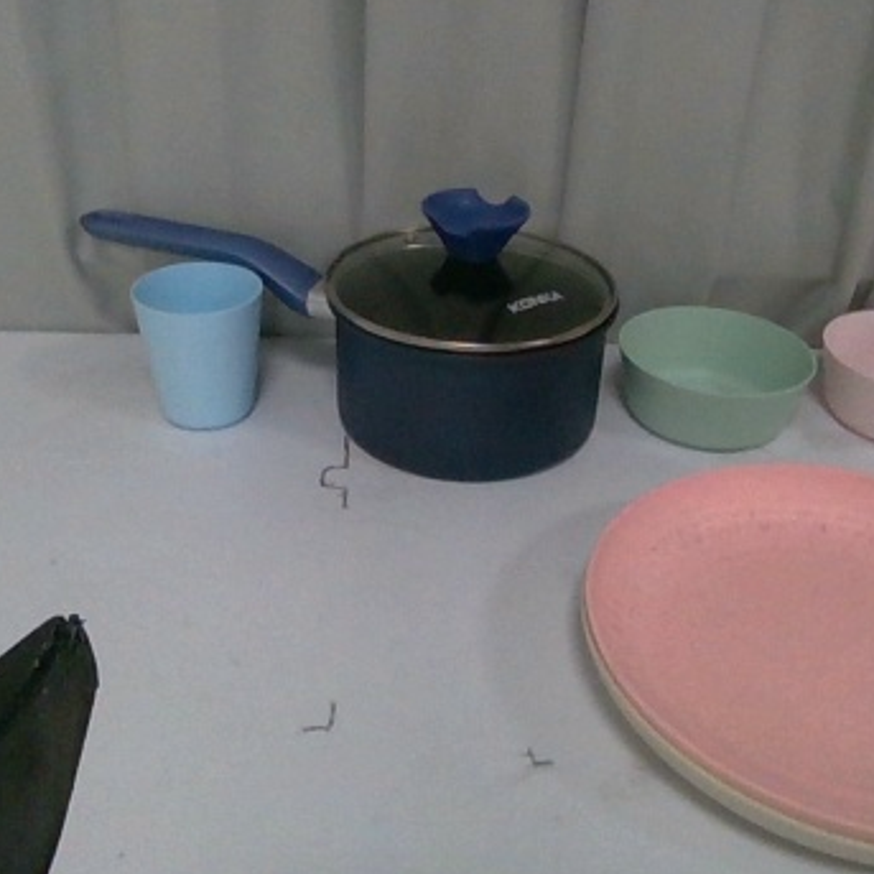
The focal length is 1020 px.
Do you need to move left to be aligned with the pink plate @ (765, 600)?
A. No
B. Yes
A.
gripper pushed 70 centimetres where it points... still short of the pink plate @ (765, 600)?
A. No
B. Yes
A.
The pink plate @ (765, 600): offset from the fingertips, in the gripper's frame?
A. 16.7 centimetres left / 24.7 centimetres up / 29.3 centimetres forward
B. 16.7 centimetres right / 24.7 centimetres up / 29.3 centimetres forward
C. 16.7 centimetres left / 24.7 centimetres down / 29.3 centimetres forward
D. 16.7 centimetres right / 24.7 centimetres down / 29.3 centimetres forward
D.
